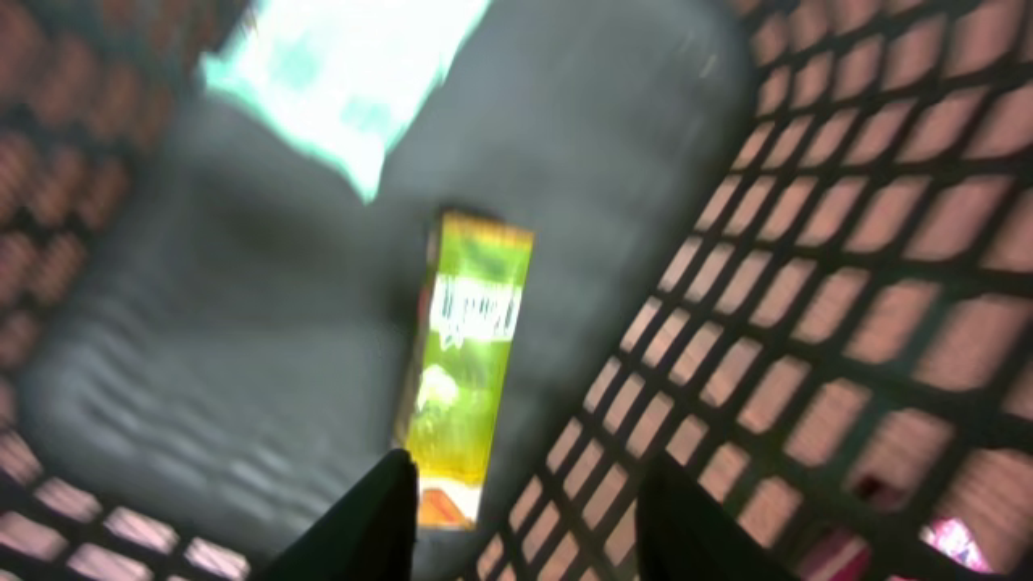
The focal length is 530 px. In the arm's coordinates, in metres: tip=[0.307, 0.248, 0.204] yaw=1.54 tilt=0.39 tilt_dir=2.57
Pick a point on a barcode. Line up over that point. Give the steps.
Barcode: pixel (475, 305)
Where the gripper would land: (454, 337)
Gap right in the picture ~ 0.009 m
Gap up in the picture ~ 0.012 m
Picture right, in the arm's axes = (cos(yaw), sin(yaw)) = (cos(1.54), sin(1.54)) = (0.031, 1.000)
Picture up, in the arm's axes = (-sin(yaw), cos(yaw)) = (-1.000, 0.031)
Move = gap right * picture right + gap up * picture up = 0.009 * (0.031, 1.000) + 0.012 * (-1.000, 0.031) = (-0.012, 0.009) m
Goal = tip + move = (0.307, 0.248) + (-0.012, 0.009) = (0.295, 0.257) m
Length of the move = sqrt((-0.012)**2 + 0.009**2) = 0.015 m
Lined up to begin with (within 0.02 m)? 0.015 < 0.02, so yes
